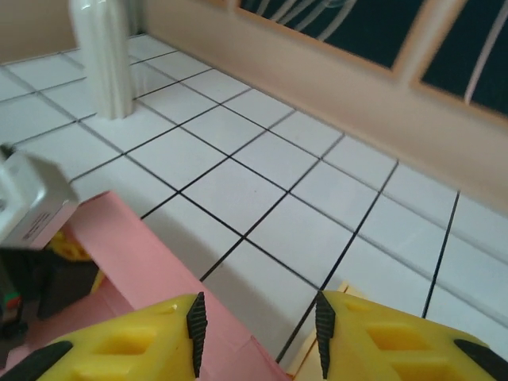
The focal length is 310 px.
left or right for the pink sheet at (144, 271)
Left, as far as I can tell.
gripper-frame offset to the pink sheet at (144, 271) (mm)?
It's 70 millimeters left, 57 millimeters down and 83 millimeters forward.
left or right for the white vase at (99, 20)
Left, as far as I can tell.
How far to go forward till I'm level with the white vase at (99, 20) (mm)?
About 348 millimeters, forward only.
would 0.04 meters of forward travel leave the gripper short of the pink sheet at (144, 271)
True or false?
true
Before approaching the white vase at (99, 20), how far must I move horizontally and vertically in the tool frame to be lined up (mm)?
Go 184 millimeters left and 92 millimeters up.
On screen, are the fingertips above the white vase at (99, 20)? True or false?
False.
